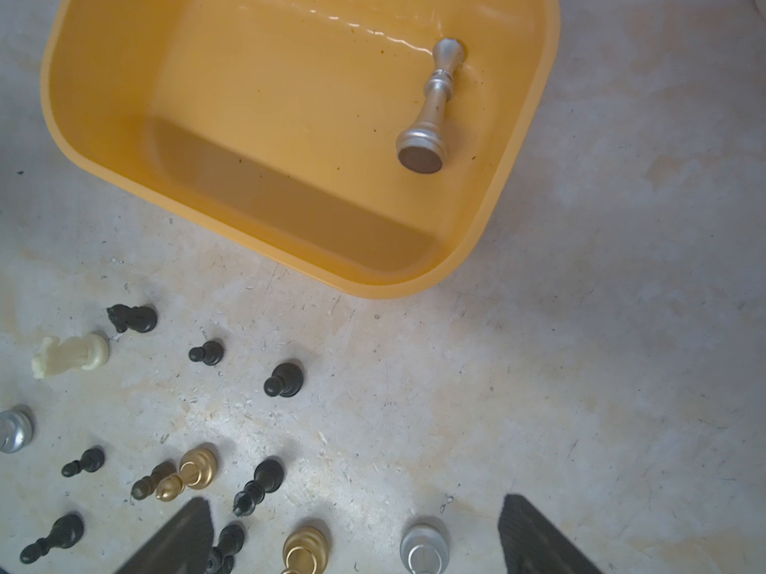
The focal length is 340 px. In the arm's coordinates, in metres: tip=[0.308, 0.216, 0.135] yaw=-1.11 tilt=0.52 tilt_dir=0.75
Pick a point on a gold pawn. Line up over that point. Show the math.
Gold pawn: pixel (307, 546)
Spot straight below the gripper: (391, 396)
Offset right in the image ≈ -0.050 m
Offset up in the image ≈ -0.086 m
Image right, in the arm's axes = (cos(yaw), sin(yaw)) = (cos(-1.11), sin(-1.11)) = (0.445, -0.896)
Image up, in the arm's axes = (-sin(yaw), cos(yaw)) = (0.896, 0.445)
Move = offset right · image right + offset up · image up = -0.050 · (0.445, -0.896) + (-0.086) · (0.896, 0.445) = (-0.099, 0.007) m
New position = tip + move = (0.308, 0.216) + (-0.099, 0.007) = (0.209, 0.223) m
Distance to move = √((-0.099)² + 0.007²) = 0.099 m
Already lined up (within 0.02 m)? 0.099 ≥ 0.02, so no
